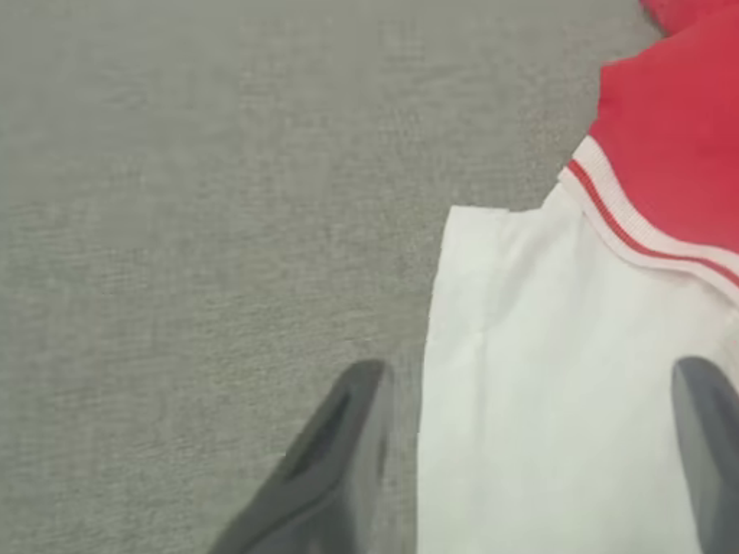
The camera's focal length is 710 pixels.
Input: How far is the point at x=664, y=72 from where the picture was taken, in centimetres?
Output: 22.4 cm.
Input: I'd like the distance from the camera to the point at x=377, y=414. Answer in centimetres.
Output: 9.7 cm.
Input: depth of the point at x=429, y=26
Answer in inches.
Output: 12.4 in.
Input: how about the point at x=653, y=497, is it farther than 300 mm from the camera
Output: No.
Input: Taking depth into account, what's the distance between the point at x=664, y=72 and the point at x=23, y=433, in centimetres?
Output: 21.4 cm.
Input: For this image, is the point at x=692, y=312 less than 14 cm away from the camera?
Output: No.
